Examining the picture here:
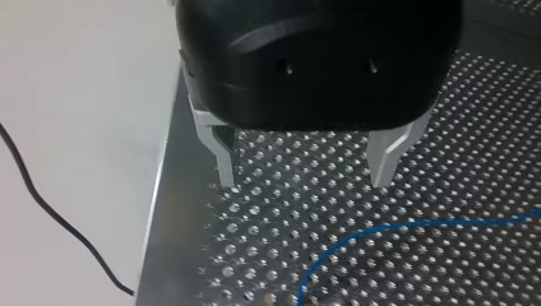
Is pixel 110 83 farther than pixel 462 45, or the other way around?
pixel 462 45

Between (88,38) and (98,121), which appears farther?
(88,38)

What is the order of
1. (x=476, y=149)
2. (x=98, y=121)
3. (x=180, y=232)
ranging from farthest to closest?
(x=476, y=149) → (x=98, y=121) → (x=180, y=232)

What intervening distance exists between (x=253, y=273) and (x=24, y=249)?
18.9cm

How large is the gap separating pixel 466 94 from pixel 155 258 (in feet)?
1.450

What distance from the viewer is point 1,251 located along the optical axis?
1.014 feet

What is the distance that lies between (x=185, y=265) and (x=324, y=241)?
13.5 cm

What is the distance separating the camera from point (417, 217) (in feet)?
1.383

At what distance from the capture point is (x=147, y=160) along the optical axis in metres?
0.372

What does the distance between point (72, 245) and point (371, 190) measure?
11.53 inches

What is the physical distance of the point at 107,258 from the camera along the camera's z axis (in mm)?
328

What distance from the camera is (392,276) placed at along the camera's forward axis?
387 mm

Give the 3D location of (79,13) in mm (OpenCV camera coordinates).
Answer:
(-211, -164, 421)

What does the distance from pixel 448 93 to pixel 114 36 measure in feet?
1.364

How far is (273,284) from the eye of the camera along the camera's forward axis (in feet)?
1.155

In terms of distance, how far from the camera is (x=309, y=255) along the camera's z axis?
0.373 meters

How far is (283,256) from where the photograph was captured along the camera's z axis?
365 mm

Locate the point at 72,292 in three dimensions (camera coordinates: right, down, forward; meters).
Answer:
(-0.162, 0.102, 0.310)

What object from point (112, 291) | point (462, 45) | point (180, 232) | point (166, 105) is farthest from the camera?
point (462, 45)

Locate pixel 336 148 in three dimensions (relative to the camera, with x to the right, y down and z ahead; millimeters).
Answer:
(68, -18, 431)

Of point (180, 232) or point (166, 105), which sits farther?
point (166, 105)

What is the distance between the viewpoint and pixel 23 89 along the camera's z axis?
369 mm

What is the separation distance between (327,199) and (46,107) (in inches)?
11.28
